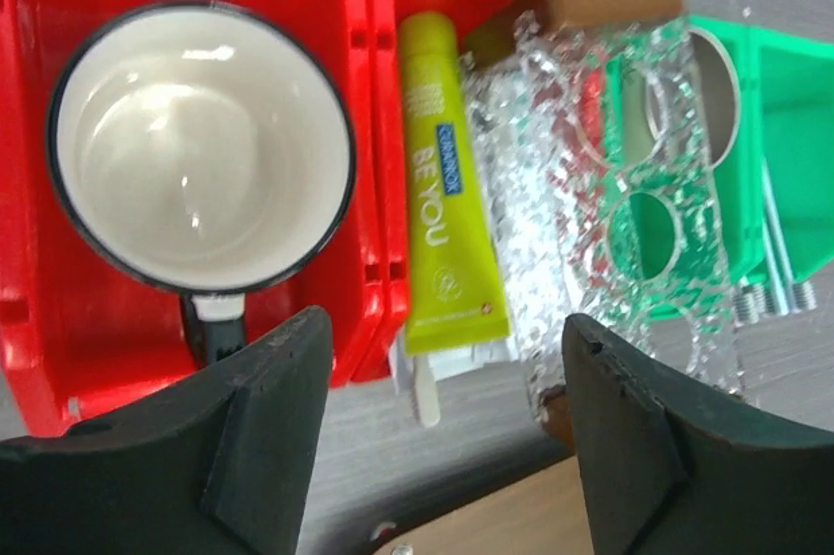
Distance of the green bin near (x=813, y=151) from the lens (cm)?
~42.1 centimetres

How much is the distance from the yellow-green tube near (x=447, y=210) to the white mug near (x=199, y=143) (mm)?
~93 millimetres

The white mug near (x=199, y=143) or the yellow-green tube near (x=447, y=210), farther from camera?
The yellow-green tube

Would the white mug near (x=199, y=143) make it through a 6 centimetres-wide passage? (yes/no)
No

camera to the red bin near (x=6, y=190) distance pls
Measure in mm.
~164 millimetres

